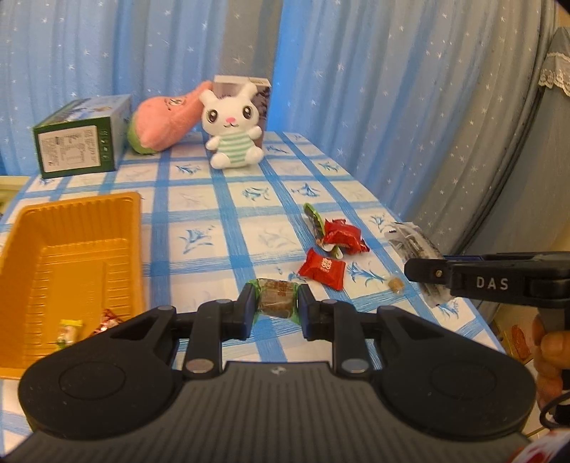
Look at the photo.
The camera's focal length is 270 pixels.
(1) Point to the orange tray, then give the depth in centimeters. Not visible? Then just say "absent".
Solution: (74, 256), 30.9 cm
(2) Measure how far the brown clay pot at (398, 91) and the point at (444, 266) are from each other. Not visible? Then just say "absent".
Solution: absent
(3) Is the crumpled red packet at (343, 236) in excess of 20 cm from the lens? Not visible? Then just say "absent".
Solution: yes
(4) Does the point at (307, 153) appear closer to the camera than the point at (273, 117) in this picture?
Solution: yes
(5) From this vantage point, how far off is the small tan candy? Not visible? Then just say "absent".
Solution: 37.2 cm
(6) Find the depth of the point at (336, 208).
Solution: 52.6 cm
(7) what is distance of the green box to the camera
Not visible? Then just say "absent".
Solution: 43.0 cm
